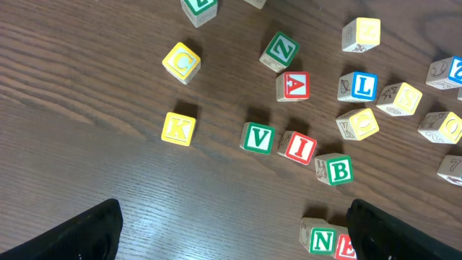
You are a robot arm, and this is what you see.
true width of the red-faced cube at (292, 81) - 0.04 m
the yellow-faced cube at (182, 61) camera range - 0.24 m
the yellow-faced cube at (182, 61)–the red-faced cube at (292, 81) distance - 0.12 m
